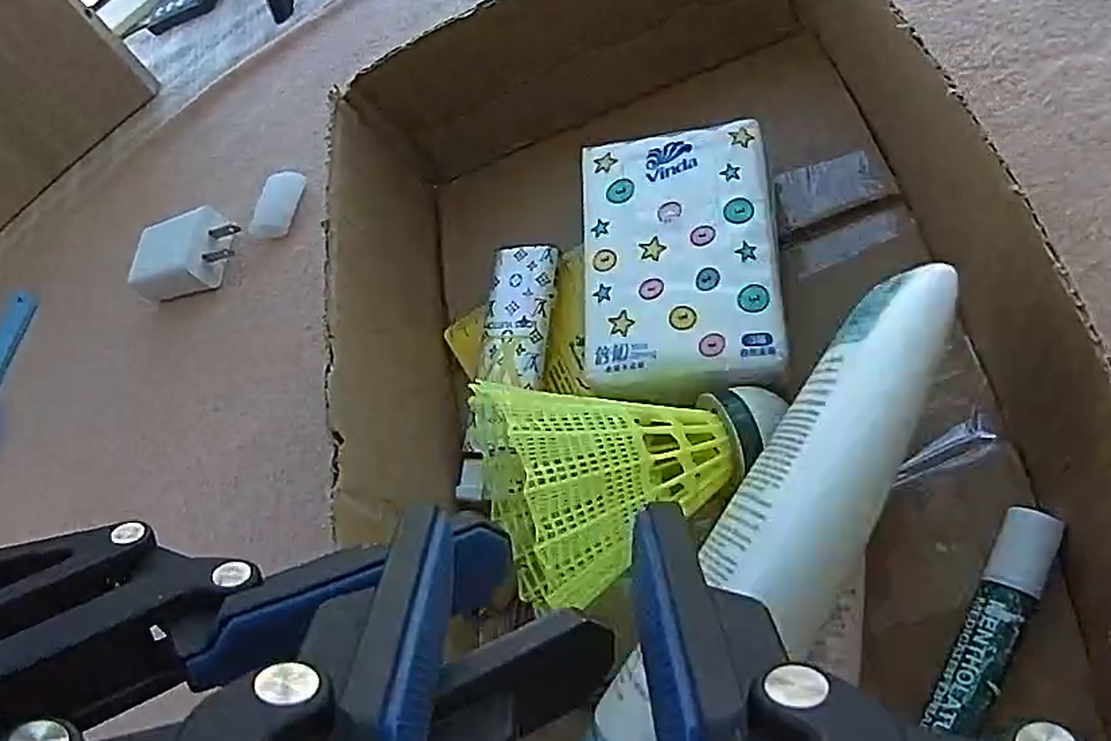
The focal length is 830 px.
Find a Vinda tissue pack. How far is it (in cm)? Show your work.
Location: (684, 256)
Edge pixels: (589, 273), (777, 249)
Span in pixels = √((777 - 589)² + (273 - 249)²) = 190 px
Physical span ≈ 5.2 cm
Distance = focal length · physical span / span in pixels = 830 · 5.2 / 190 = 22.7 cm
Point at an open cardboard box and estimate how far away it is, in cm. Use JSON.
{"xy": [1002, 260], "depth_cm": 17.0}
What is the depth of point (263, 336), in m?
0.336
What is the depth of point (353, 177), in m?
0.265
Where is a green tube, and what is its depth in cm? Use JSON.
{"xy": [994, 627], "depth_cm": 15.4}
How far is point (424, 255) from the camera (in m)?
0.289
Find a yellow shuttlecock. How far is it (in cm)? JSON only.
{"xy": [603, 458], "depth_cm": 18.3}
